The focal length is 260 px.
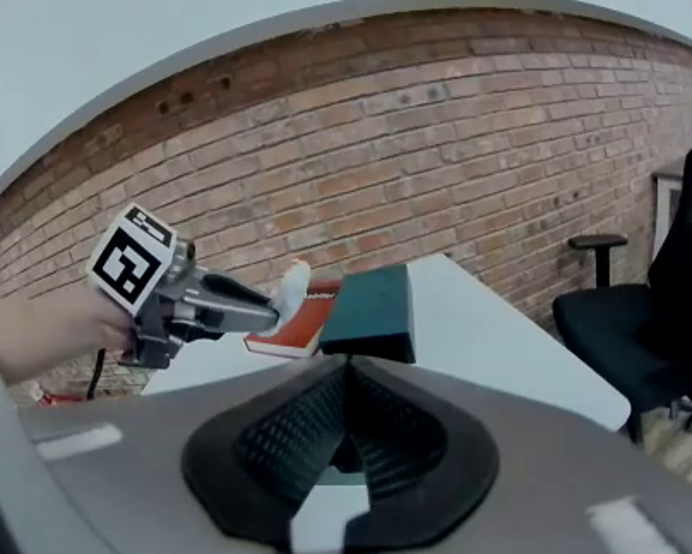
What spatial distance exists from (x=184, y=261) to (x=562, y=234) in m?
1.102

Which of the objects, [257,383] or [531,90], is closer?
[257,383]

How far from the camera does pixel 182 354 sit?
61.6 centimetres

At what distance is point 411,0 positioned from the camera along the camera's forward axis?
39.2 centimetres

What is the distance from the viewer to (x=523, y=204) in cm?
71.5

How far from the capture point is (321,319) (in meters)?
0.557

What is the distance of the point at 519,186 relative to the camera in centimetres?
69.0

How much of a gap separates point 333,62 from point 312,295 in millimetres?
612

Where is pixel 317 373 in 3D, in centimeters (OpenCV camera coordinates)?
(-1.1, 3.7, 9.8)

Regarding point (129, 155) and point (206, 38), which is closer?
point (206, 38)

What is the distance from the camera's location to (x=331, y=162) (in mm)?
630

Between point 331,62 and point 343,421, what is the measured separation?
73.7cm

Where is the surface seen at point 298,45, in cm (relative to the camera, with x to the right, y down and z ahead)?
(-12.7, -58.7, 49.7)

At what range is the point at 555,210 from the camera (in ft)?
2.399

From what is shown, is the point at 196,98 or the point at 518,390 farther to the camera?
the point at 196,98

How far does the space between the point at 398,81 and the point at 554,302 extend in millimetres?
913

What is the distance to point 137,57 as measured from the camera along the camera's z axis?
0.362 metres

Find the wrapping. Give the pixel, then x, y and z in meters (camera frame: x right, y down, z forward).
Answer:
(292, 289), at (-0.060, 0.014, 0.289)
